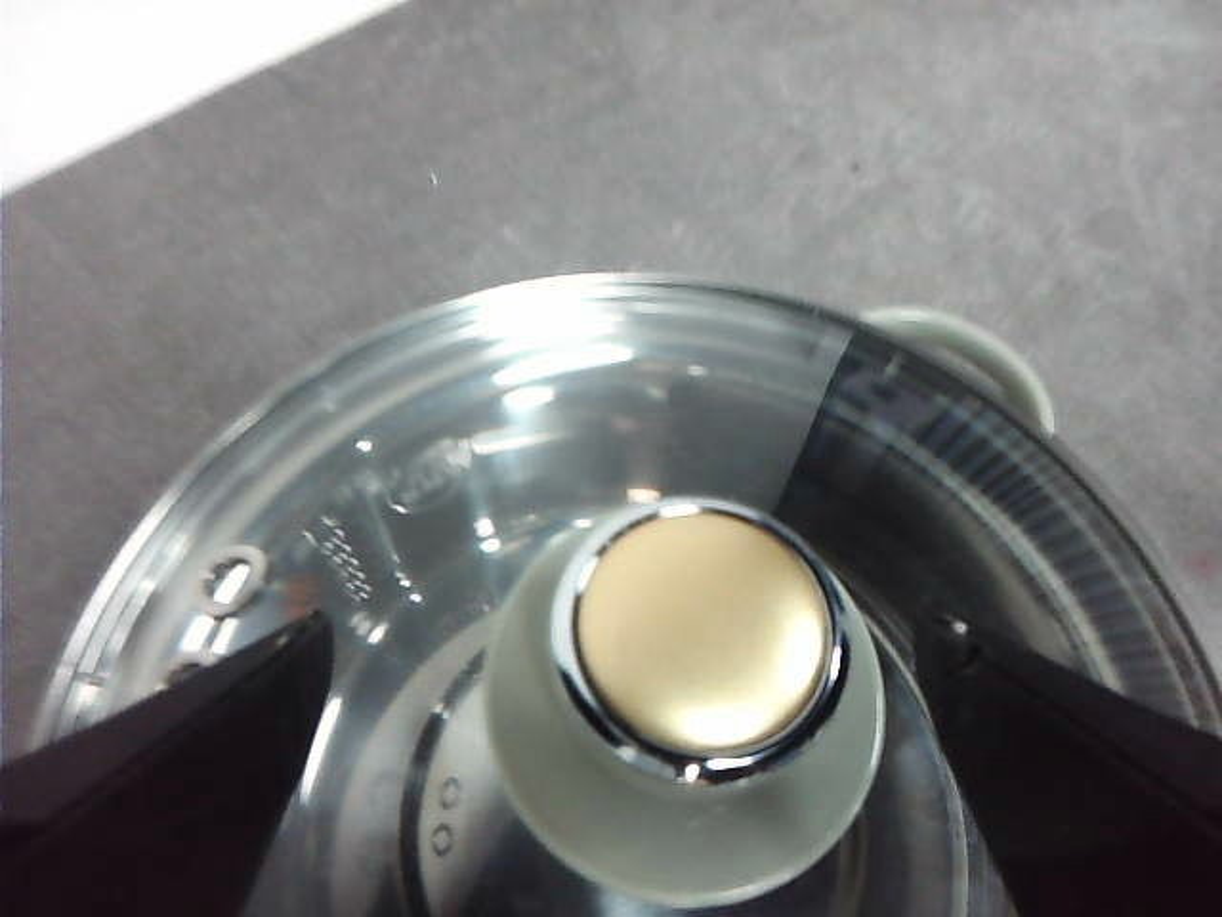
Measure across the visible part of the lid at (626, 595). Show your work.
Physical span: about 24.3 cm
Endpoints: (96, 595), (1165, 595)
Span in pixels = 1165 - 96 = 1069 px
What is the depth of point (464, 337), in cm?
23.5
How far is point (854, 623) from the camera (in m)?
0.154
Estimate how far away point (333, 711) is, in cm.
23.5
